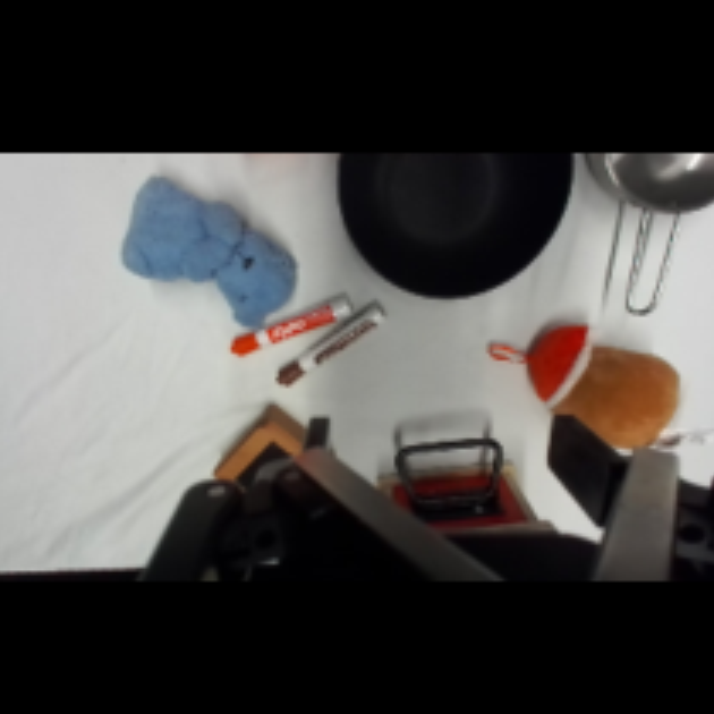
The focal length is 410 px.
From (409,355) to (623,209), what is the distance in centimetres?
22.9

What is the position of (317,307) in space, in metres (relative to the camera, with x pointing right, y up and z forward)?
(-0.036, 0.046, 0.384)

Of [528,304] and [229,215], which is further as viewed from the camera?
[528,304]

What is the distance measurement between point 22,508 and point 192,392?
9.69 inches

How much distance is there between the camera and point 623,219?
0.373 m

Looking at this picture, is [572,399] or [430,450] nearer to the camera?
[572,399]

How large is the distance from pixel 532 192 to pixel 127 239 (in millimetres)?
328

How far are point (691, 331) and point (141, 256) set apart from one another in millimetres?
504

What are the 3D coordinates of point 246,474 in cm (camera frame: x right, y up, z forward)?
(-11.2, -12.0, 41.4)

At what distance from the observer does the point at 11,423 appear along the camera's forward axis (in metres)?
0.425

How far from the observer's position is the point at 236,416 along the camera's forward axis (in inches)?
16.66

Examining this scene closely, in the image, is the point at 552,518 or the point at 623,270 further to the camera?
the point at 552,518

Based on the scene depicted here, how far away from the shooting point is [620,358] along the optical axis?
36.0cm

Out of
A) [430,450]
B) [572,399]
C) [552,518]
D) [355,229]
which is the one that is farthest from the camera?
[552,518]

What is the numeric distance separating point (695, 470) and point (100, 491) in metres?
0.648

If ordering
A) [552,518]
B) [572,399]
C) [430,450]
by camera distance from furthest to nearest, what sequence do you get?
[552,518]
[430,450]
[572,399]

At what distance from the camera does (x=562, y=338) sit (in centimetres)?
37.5

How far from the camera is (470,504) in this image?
39.7 centimetres

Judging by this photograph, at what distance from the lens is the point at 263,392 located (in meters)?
0.416

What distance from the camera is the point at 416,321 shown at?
0.397 meters

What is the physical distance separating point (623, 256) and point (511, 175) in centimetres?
13.3

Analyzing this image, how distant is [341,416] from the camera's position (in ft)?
1.387

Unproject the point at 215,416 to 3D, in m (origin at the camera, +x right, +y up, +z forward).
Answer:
(-0.146, -0.062, 0.423)
